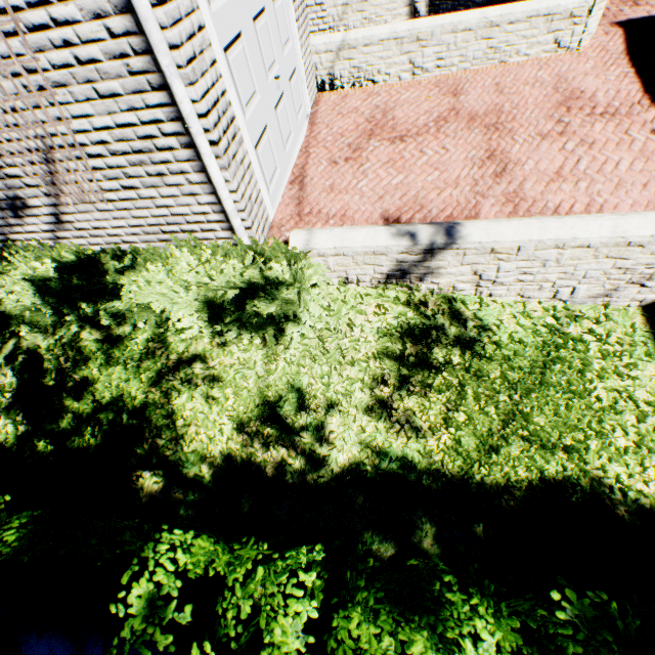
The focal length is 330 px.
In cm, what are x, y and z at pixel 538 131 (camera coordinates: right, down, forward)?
(329, -305, 509)

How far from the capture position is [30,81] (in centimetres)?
273

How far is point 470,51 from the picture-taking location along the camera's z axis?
6066 millimetres

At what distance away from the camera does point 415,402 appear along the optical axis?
349 centimetres

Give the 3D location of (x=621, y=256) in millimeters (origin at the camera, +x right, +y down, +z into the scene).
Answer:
(3034, -733, 3377)

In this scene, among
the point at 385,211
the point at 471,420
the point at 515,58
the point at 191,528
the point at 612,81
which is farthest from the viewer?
the point at 515,58

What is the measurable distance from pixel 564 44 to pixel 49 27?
768 cm

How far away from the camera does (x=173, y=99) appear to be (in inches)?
108

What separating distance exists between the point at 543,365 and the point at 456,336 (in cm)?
94

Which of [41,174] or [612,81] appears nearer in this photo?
[41,174]

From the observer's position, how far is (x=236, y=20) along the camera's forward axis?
3.46 metres

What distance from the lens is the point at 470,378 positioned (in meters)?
3.62

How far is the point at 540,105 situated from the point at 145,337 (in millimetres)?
7055

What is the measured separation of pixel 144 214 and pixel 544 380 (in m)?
4.80

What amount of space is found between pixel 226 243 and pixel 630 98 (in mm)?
6788

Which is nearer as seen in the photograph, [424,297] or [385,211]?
[424,297]

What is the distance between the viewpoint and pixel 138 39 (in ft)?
7.98

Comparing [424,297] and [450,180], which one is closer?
[424,297]

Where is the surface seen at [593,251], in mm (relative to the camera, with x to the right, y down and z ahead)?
(2732, -784, 3369)

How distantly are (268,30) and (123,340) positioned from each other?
14.7ft

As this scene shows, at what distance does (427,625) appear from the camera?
5.88 feet

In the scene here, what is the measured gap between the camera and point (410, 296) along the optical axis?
3998mm

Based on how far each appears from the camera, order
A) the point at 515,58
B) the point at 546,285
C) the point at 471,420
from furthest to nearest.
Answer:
the point at 515,58, the point at 546,285, the point at 471,420
